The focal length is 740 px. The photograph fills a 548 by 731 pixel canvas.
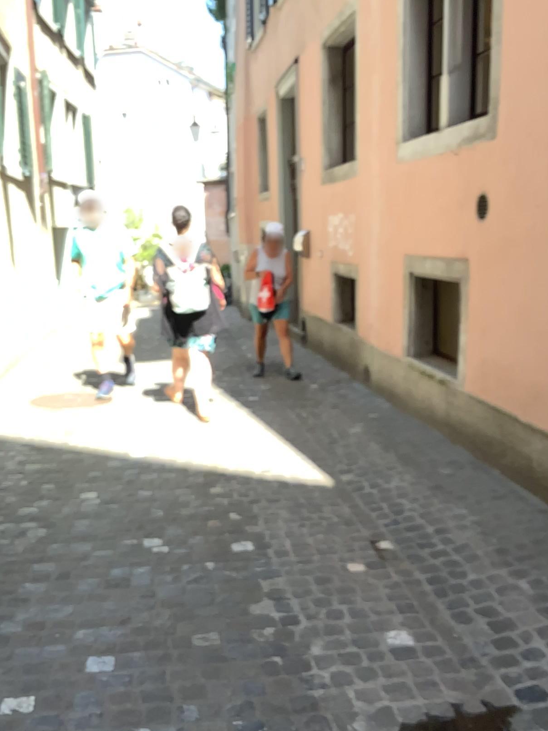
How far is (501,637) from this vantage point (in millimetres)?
2555

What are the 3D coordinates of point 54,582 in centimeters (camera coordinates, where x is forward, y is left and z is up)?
(296, 89, -88)

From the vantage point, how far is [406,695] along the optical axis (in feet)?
7.45

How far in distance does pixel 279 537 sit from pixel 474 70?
296 cm

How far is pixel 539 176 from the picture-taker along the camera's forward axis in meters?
3.58

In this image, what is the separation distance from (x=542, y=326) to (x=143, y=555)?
219 cm

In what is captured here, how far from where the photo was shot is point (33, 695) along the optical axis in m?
2.22

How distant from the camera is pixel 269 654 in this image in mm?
2478

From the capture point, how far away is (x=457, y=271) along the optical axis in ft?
15.1

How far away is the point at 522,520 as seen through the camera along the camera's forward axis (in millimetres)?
3448

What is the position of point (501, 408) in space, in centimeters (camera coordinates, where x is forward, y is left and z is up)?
(411, -128, -24)

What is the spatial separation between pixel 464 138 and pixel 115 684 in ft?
11.7

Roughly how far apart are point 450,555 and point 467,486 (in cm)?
81

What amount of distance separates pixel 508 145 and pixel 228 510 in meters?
2.40

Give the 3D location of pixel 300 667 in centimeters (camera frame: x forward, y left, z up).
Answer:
(240, -9, -100)

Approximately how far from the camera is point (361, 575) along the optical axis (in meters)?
3.08

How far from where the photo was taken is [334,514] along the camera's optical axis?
3.76 m
